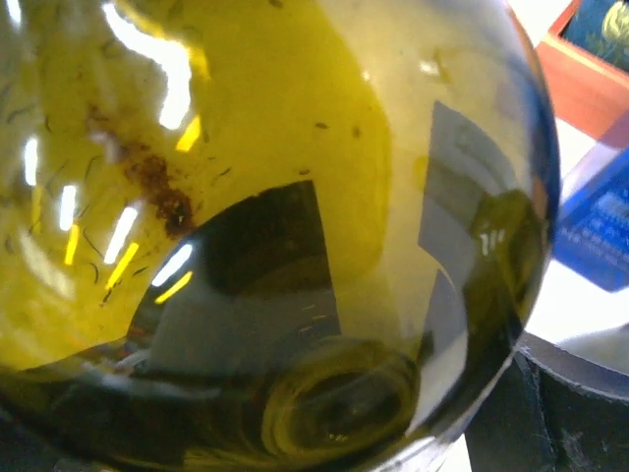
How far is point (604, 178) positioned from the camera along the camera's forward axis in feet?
0.575

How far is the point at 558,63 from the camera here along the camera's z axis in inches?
9.78

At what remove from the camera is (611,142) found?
191mm

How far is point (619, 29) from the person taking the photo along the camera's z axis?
22.3 centimetres

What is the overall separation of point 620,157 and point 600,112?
0.114 m

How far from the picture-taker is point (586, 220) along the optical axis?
0.656 ft

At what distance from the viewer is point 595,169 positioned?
0.621ft

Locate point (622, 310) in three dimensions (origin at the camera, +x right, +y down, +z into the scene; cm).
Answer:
(17.8, 4.3, 23.1)

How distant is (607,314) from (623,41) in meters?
0.154

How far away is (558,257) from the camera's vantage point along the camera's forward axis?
238 mm

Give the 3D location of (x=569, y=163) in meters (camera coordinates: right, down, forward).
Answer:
(0.166, -0.047, 0.264)

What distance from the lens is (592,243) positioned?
21.0 cm

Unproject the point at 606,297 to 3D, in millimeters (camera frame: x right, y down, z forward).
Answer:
(170, 36, 234)

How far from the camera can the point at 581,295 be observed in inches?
9.27
